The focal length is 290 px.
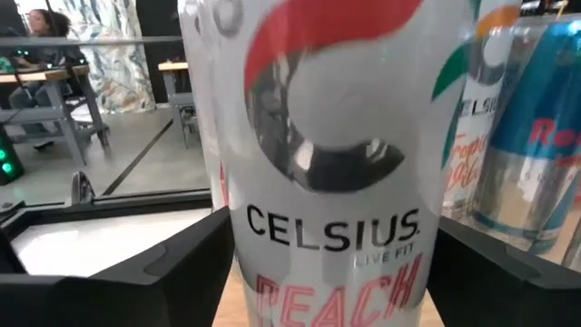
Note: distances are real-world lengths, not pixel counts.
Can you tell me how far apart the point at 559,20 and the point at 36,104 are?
141.23 inches

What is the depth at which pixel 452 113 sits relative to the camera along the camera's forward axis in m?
0.055

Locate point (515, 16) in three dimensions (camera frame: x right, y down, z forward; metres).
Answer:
(0.099, -0.067, 0.130)

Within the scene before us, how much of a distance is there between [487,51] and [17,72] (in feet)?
11.166

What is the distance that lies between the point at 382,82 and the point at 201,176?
7.517 feet

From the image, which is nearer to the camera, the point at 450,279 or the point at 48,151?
the point at 450,279

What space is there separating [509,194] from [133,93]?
4.737 m

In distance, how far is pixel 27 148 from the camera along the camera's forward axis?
3.121 metres

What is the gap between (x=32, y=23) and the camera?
276.4 centimetres

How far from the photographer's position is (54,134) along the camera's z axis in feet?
9.347

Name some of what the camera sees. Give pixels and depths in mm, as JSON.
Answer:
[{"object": "person", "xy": [36, 23], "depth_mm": 2781}, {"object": "table stand plain work desks", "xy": [54, 83], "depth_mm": 2547}]

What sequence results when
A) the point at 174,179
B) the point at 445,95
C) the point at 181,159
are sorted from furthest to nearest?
the point at 181,159 > the point at 174,179 > the point at 445,95

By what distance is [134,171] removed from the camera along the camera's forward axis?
2382mm

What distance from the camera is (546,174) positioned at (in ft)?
0.530

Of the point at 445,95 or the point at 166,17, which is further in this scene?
the point at 166,17

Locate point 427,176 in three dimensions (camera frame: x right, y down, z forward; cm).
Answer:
(2.6, 0.2, 5.7)

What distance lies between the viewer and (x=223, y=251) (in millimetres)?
90

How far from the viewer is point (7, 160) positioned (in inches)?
96.29
